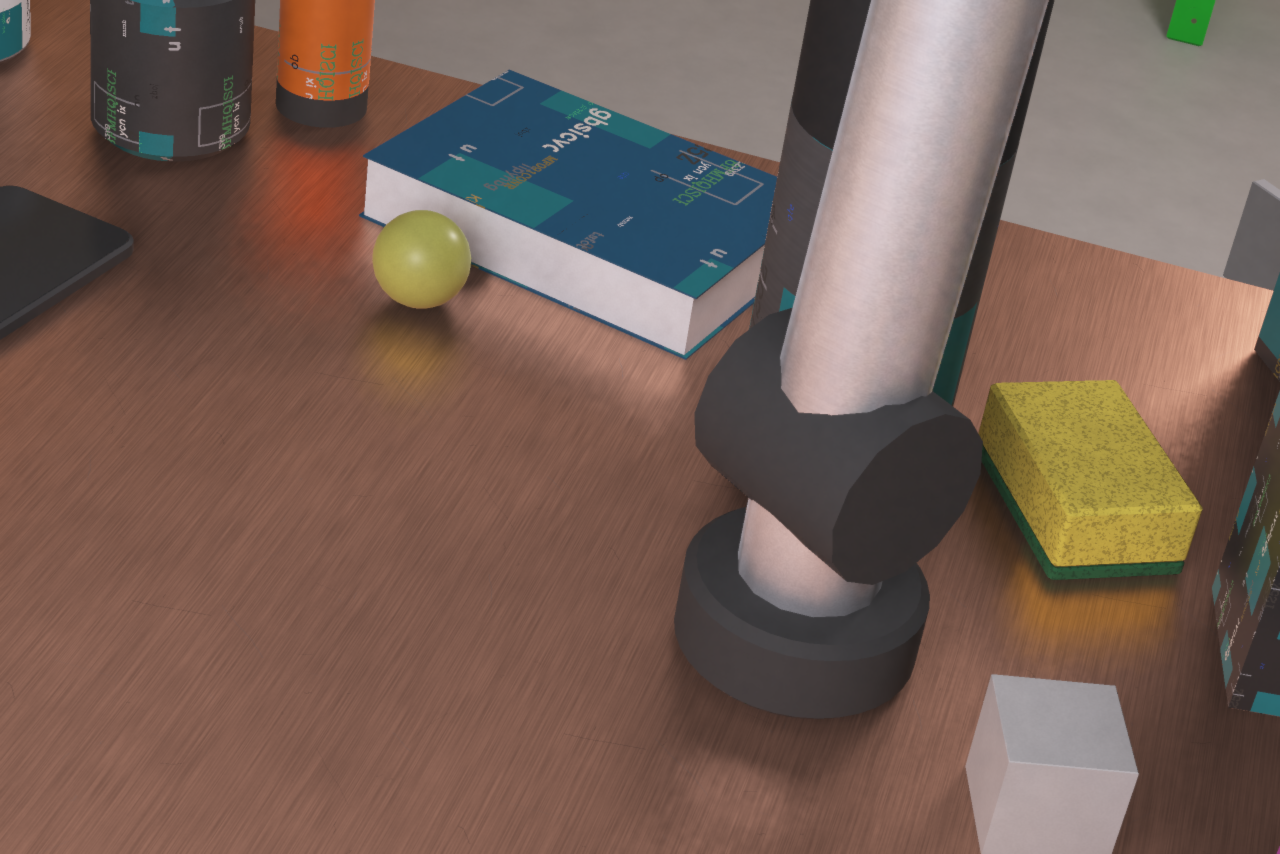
Q: Nearer to camera: the ball at (421, 259), or the block at (1050, 767)?
A: block
Q: camera to the book at (585, 208) distance pls
[centimetres] No need to be exact.
A: 106
Q: Kindly provide the distance between the spot at (763, 552) and the book at (585, 208). [centimetres] No need to be exact.
A: 28
